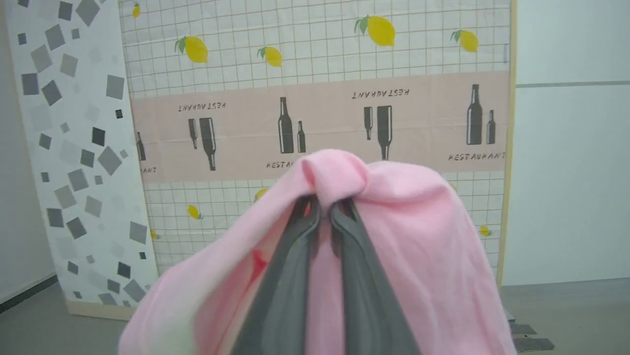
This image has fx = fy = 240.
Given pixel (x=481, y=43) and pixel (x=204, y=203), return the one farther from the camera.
pixel (x=204, y=203)
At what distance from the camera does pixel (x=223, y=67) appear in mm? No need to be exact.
787 mm
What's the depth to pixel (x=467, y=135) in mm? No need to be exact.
741 mm
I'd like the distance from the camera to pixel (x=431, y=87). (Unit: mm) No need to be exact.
733 mm
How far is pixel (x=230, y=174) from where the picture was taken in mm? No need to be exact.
843 mm
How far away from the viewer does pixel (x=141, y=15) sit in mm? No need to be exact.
783 mm
